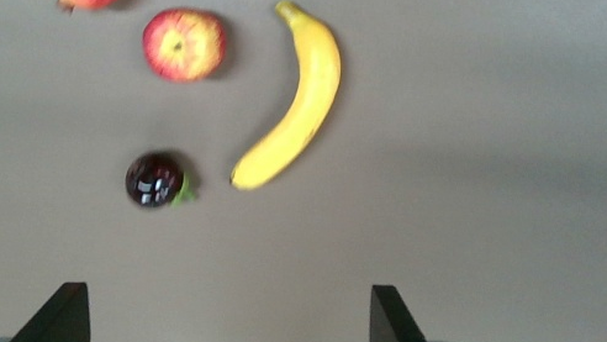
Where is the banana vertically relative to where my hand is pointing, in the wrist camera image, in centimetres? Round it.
6 up
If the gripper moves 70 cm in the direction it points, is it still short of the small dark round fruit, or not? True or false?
False.
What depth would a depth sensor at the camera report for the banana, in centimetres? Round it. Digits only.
45
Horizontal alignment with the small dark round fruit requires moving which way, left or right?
left
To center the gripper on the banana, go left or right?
right
